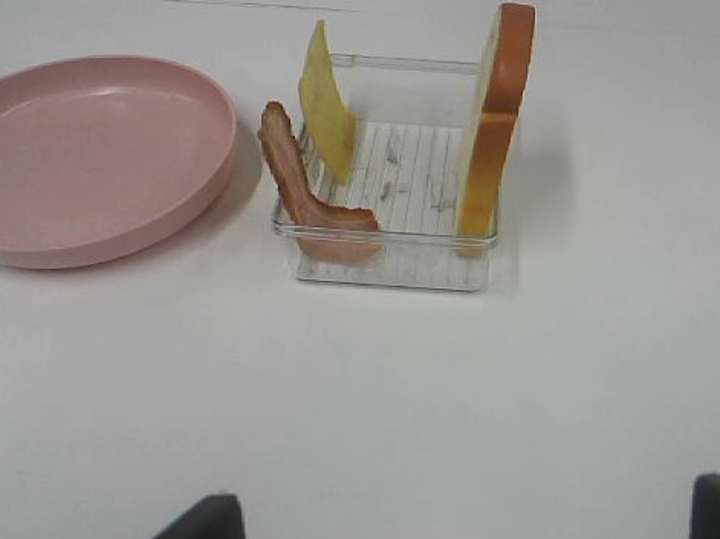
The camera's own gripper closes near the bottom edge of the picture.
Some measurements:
What translation, sideways and vertical only, points the jaws at the pale top bread slice at <506, 57>? Right by 3.3 centimeters, then up by 6.6 centimeters.
What translation, sideways and vertical only, points the jaws at the brown bacon strip? Left by 9.3 centimeters, then up by 1.5 centimeters.
How far does the TCP still need to travel forward to reach the level of the brown bacon strip? About 35.1 centimeters.
How much more forward travel do the fingers need to be level with the pale top bread slice at <506, 57>? About 33.2 centimeters.
